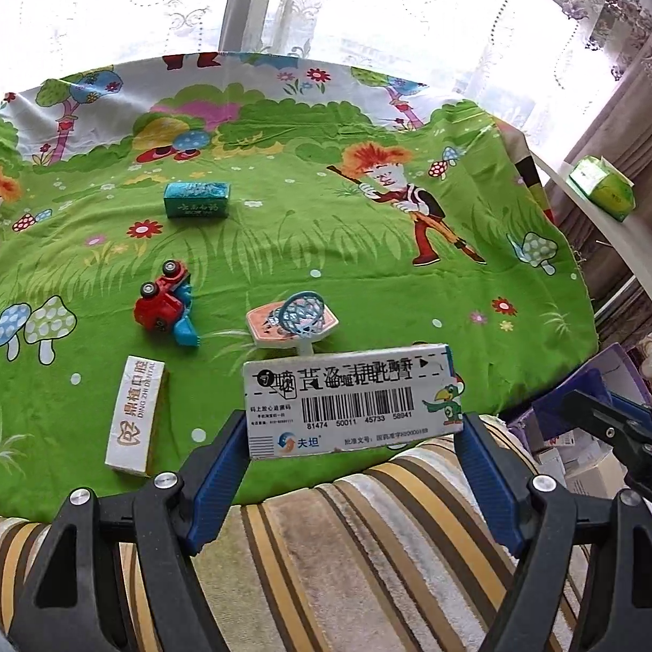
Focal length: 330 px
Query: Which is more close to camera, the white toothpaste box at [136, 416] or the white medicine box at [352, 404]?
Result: The white medicine box, by the look of it.
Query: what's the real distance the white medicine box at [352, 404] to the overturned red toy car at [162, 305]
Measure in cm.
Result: Best guess: 17.9 centimetres.
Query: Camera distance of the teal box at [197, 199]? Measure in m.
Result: Depth: 0.288 metres.
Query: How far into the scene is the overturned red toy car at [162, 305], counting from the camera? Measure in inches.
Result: Maybe 8.3 inches.
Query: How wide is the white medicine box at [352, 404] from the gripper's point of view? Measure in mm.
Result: Probably around 33 millimetres.
